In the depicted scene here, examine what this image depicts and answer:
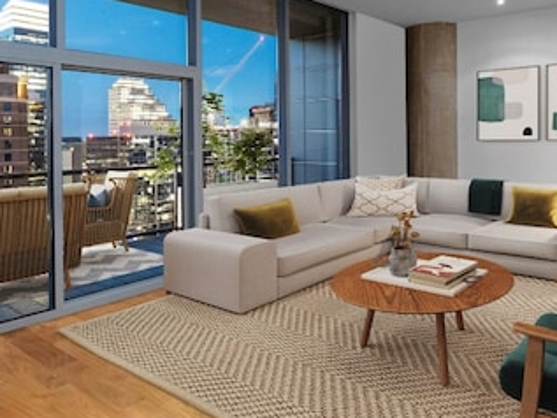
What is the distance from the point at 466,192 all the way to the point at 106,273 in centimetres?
352

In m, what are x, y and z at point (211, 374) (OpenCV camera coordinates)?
(-0.34, 0.85, 2.81)

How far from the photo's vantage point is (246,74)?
5.19 m

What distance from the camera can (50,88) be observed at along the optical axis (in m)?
3.67

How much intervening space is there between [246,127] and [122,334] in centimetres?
255

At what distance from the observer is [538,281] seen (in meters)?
4.22

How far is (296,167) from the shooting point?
5.93 meters

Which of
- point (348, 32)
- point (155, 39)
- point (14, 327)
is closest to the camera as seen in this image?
point (14, 327)

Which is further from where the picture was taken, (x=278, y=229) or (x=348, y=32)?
(x=348, y=32)

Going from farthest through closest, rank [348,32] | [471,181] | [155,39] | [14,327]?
[348,32]
[471,181]
[155,39]
[14,327]

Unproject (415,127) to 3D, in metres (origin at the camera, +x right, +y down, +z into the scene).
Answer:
(1.88, -1.14, 6.96)

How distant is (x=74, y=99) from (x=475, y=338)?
3219 mm

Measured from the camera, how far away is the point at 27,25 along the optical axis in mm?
3513

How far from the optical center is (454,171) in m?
6.91

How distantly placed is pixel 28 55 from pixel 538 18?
5.61 metres

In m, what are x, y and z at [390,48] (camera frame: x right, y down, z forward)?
(1.53, -2.19, 6.78)

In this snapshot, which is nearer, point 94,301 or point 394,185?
point 94,301

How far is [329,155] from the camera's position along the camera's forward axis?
6.29m

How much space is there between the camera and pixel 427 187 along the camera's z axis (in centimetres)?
550

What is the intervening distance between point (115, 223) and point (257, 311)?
163 centimetres

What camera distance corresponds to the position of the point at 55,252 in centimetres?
381

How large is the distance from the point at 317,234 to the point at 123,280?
5.43ft

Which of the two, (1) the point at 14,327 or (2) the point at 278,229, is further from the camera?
(2) the point at 278,229
